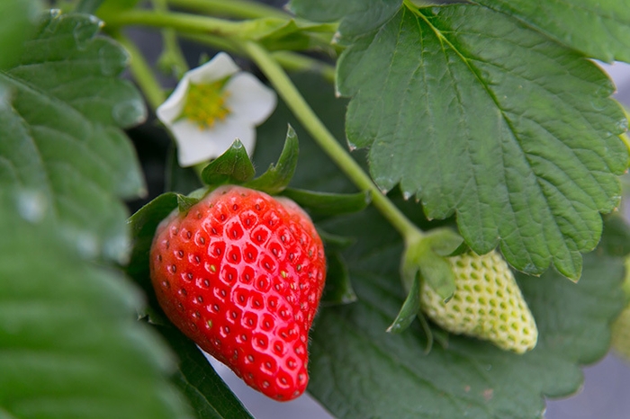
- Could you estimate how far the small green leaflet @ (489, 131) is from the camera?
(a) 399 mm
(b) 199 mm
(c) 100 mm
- (b)
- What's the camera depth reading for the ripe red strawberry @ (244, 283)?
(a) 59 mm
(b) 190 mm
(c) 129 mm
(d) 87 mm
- (b)
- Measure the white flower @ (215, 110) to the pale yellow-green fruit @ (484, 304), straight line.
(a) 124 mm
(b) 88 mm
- (b)
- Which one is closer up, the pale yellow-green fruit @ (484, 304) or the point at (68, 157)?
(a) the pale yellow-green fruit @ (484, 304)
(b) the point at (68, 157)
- (b)
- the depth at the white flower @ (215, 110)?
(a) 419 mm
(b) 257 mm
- (b)
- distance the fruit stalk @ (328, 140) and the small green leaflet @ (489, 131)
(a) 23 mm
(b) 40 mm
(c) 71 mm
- (b)
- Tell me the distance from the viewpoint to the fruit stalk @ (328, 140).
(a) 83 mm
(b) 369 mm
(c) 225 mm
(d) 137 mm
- (c)
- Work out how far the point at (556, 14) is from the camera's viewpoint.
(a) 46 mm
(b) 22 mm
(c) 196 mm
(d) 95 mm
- (c)
